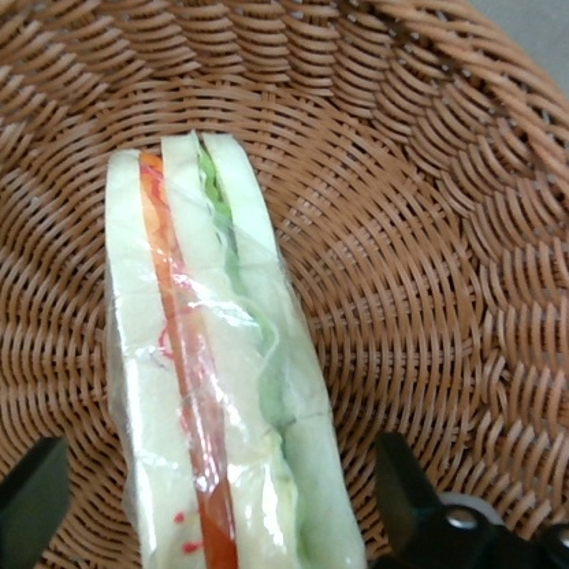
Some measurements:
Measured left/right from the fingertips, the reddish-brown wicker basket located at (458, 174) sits eighty-five millimetres right.
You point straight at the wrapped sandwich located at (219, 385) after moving three millimetres right and twenty-seven millimetres up.
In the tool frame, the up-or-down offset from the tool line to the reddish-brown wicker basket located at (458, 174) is seventy-four millimetres up.
